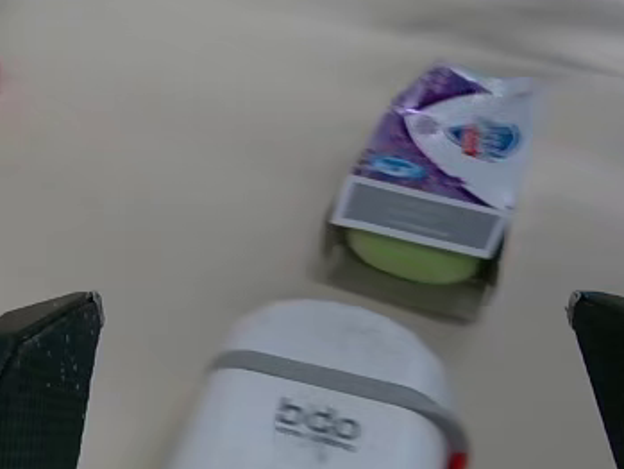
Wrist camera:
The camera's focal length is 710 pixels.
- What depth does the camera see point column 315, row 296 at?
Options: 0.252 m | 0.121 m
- 0.252 m
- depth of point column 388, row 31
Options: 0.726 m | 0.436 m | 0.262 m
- 0.436 m
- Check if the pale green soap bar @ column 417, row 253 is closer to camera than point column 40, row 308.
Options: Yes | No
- No
